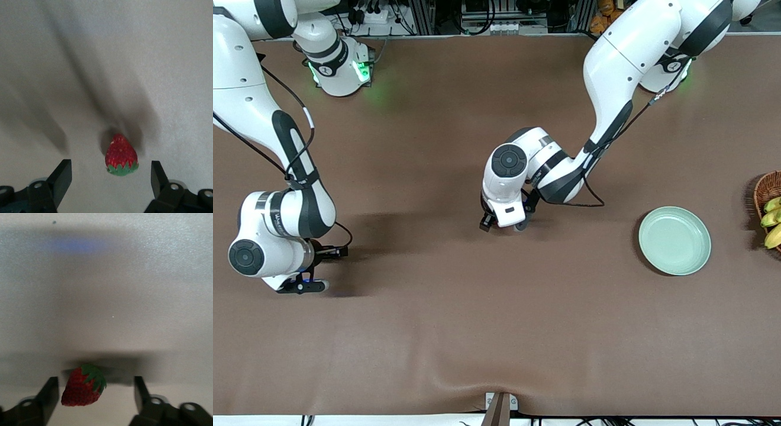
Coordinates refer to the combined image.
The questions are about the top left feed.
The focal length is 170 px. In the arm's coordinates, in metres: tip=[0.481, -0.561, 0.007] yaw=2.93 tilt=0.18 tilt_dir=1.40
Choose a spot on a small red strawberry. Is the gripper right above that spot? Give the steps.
Small red strawberry: at (121, 155)
Spot straight below the gripper: (111, 165)
Gap right in the image ~ 0.011 m
Gap up in the image ~ 0.025 m
Image right, in the arm's axes = (cos(yaw), sin(yaw)) = (cos(2.93), sin(2.93)) = (-0.978, 0.210)
Image up, in the arm's axes = (-sin(yaw), cos(yaw)) = (-0.210, -0.978)
Move = gap right * image right + gap up * image up = 0.011 * (-0.978, 0.210) + 0.025 * (-0.210, -0.978) = (-0.016, -0.022) m
New position = tip + move = (0.481, -0.561) + (-0.016, -0.022) = (0.465, -0.583) m
Length of the move = sqrt((-0.016)**2 + (-0.022)**2) = 0.027 m
Lined up (within 0.02 m)? 0.027 >= 0.02, so no
